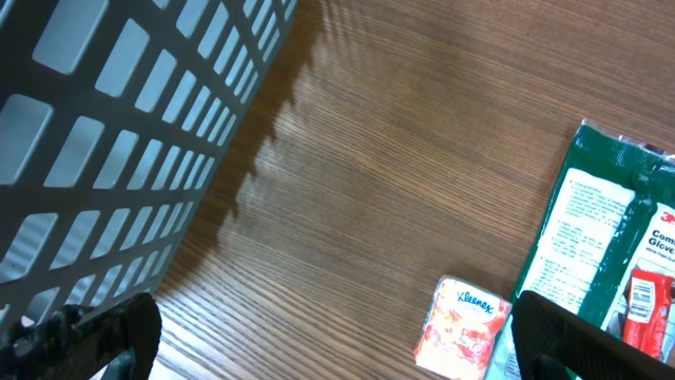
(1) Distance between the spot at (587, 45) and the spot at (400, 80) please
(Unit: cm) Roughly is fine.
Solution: 17cm
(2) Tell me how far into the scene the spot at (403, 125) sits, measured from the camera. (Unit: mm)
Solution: 304mm
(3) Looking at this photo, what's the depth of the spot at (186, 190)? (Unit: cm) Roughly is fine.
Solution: 26cm
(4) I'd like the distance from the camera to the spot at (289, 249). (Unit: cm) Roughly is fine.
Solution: 30cm
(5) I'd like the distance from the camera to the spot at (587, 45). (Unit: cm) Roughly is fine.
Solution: 30cm
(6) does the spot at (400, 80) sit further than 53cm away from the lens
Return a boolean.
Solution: False
